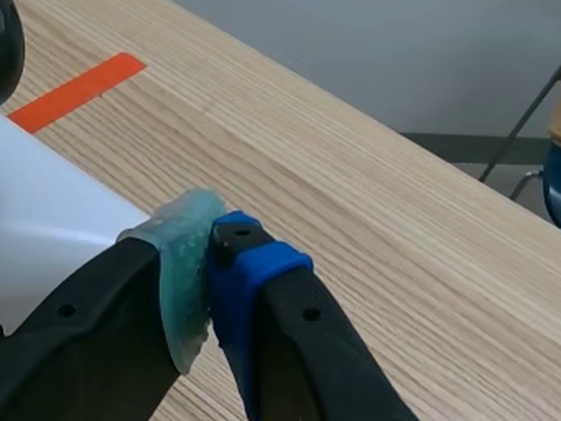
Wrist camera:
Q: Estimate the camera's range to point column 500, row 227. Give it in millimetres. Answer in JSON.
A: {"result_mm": 358}
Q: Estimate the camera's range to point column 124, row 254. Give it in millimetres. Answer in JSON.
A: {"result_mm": 105}
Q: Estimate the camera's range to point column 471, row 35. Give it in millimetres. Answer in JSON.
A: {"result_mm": 1251}
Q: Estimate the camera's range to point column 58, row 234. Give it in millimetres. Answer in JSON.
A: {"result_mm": 238}
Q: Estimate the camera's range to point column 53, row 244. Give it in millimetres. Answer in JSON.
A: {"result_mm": 236}
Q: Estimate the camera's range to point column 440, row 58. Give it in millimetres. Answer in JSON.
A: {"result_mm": 1288}
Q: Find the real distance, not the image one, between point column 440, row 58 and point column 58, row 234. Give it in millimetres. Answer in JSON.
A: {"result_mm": 1165}
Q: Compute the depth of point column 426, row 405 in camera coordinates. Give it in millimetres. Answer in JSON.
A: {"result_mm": 276}
